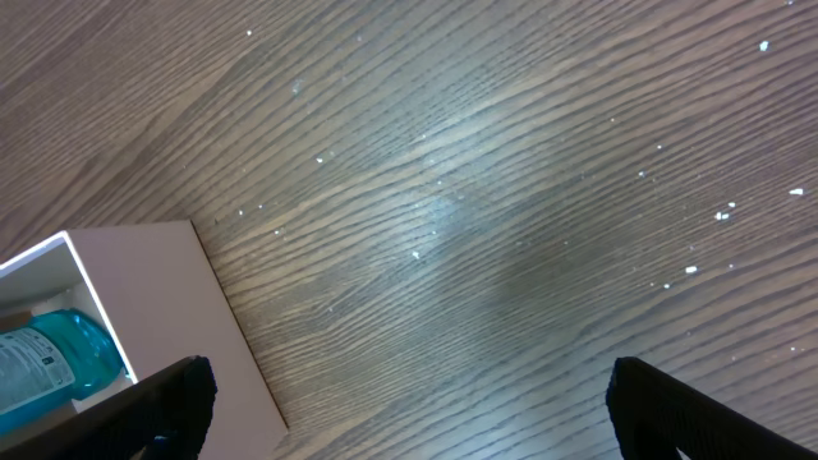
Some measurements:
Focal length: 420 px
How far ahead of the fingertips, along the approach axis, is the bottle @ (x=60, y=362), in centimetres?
about 16.7 cm
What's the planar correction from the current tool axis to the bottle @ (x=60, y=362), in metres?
0.262 m to the left, 0.150 m down
